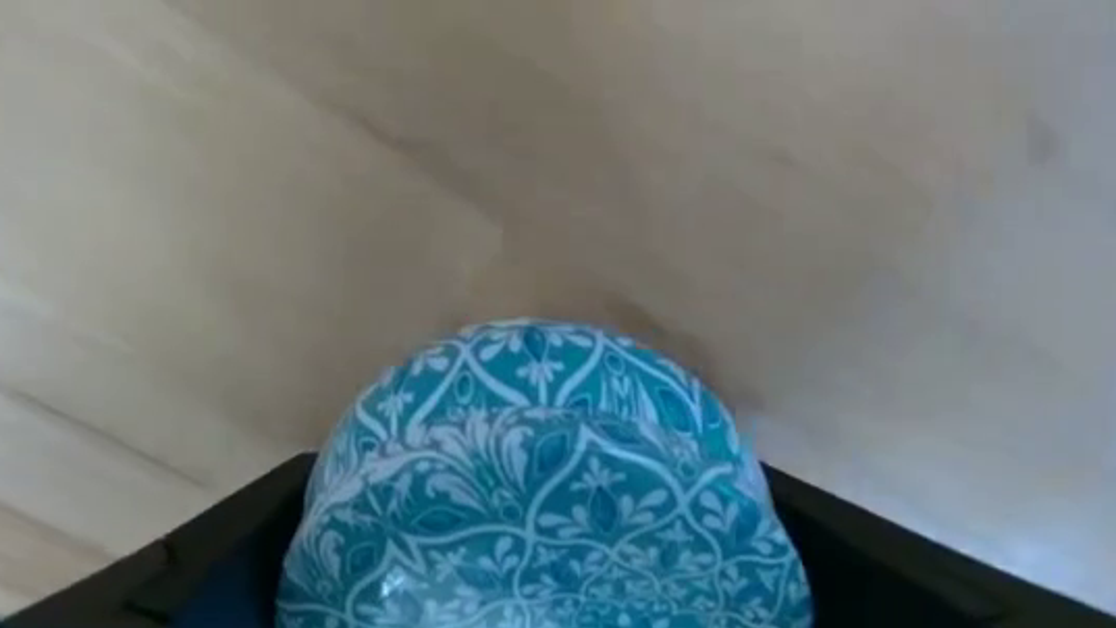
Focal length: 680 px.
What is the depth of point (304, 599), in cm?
7.4
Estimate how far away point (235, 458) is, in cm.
11.1
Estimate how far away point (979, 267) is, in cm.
8.6
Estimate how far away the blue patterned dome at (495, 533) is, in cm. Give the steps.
Actual size ≈ 5.2 cm
Opposite edges: (295, 536), (781, 531)
Apparent size = √((781 - 295)² + (536 - 531)²) = 486 px
Depth = focal length · actual size / apparent size = 680 · 5.2 / 486 = 7.3 cm
